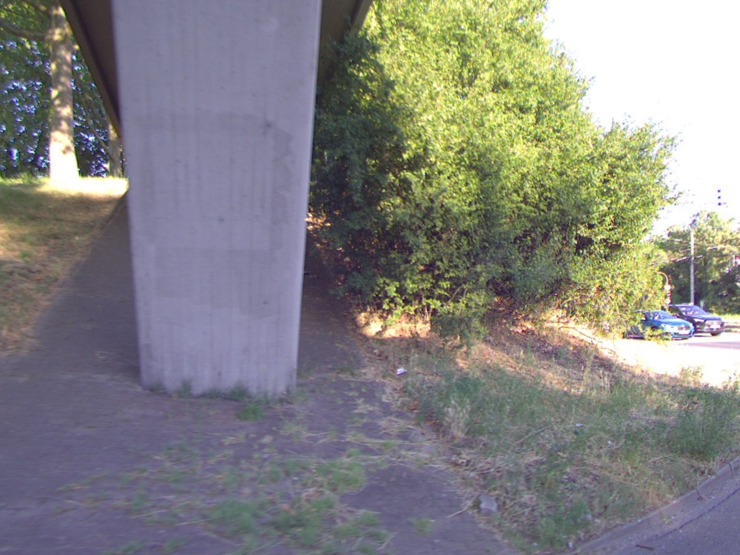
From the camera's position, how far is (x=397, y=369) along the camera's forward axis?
7304 mm

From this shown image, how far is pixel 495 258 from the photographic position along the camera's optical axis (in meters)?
8.43

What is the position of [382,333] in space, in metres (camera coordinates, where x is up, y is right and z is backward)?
(-0.77, 0.18, -8.69)

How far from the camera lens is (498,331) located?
34.2 feet

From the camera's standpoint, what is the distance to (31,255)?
27.4ft

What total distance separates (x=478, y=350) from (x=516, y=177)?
2389 millimetres

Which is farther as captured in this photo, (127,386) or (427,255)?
(427,255)

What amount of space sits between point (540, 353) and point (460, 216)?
3.27 m

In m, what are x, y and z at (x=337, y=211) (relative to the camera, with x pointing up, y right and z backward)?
(0.85, -0.43, -8.30)

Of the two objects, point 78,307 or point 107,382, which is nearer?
point 107,382

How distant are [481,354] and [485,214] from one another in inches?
74.5

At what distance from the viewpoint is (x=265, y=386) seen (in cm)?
585

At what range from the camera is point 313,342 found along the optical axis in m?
7.82

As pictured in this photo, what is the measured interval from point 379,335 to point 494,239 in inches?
81.5

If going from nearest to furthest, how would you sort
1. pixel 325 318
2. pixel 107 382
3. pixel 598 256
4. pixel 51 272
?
pixel 107 382 → pixel 51 272 → pixel 325 318 → pixel 598 256

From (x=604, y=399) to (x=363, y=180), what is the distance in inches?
154

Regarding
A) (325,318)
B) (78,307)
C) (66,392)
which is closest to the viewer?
(66,392)

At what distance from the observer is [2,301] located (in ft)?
21.7

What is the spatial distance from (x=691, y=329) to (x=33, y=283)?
93.1 feet

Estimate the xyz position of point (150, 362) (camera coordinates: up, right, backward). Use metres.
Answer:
(-0.73, -1.96, -5.51)

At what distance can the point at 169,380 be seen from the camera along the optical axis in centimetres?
563

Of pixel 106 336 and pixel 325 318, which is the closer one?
pixel 106 336

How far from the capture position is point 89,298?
734 cm
